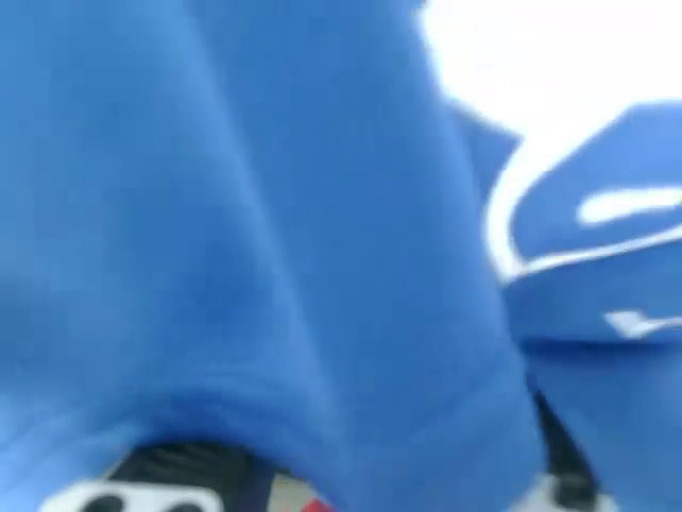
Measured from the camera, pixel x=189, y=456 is 3.4 inches away.
